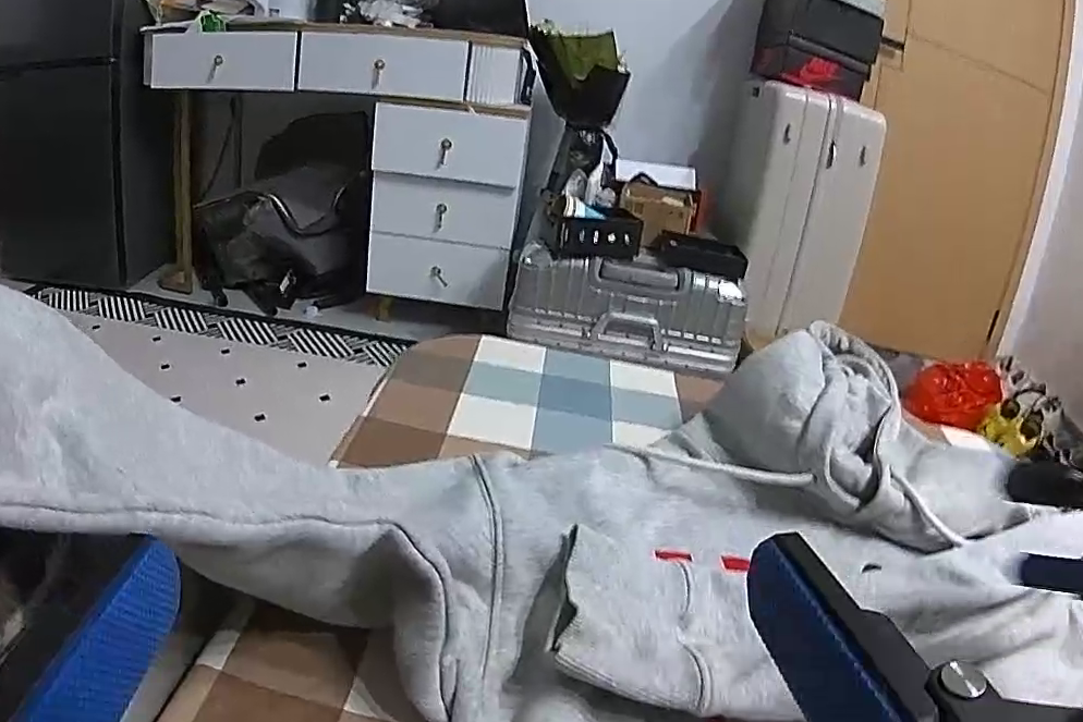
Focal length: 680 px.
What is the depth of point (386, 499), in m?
0.380
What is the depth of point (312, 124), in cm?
173.1
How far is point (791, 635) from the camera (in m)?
0.089
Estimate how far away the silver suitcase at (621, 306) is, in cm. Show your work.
True size ~ 45.3 cm
Opposite edges: (514, 286), (742, 329)
Size in the image = sqrt((742 - 514)**2 + (329 - 286)**2) = 232 px
Depth = focal length * true size / size in the image = 680 * 45.3 / 232 = 132.8 cm
